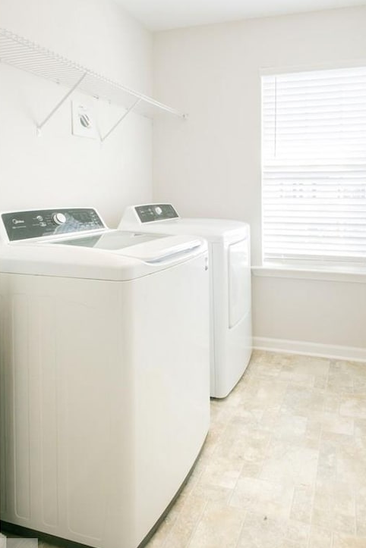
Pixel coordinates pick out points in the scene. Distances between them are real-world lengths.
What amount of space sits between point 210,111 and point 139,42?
68cm

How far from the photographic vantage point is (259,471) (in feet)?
6.41

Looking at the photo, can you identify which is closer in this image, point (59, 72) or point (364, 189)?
point (59, 72)

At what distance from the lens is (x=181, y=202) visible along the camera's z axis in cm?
363

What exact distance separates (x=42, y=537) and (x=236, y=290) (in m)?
1.65

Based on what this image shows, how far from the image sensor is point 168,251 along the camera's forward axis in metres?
1.64

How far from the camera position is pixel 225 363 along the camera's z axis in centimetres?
261

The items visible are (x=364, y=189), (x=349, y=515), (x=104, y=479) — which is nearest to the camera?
(x=104, y=479)

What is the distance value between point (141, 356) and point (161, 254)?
0.35 metres

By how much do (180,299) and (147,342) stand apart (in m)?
0.29

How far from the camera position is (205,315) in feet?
6.71

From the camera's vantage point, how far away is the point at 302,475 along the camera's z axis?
6.33 ft

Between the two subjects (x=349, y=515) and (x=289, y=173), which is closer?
(x=349, y=515)

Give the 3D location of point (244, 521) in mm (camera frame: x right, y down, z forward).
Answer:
(212, 863, 1652)

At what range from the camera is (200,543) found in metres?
1.55

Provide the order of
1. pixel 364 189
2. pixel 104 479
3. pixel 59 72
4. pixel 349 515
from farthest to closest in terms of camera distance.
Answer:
pixel 364 189, pixel 59 72, pixel 349 515, pixel 104 479

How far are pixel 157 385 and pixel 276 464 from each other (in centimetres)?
79

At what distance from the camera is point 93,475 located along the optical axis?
1.44m

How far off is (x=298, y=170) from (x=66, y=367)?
2466 mm

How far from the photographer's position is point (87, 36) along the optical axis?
8.79 ft

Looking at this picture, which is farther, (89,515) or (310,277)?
(310,277)

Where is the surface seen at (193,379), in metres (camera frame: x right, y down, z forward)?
(0.04, 0.42, 1.89)

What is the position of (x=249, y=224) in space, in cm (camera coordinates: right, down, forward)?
(48, -35, 341)
